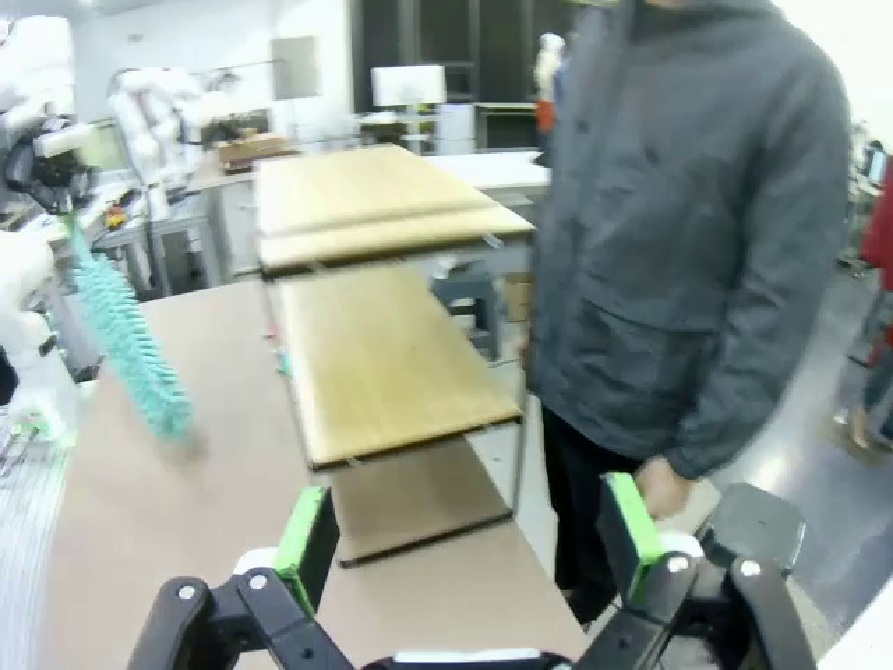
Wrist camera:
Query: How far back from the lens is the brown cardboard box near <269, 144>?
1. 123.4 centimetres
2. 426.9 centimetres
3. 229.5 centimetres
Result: 3. 229.5 centimetres
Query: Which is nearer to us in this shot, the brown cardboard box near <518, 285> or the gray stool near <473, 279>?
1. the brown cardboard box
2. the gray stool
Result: 2. the gray stool
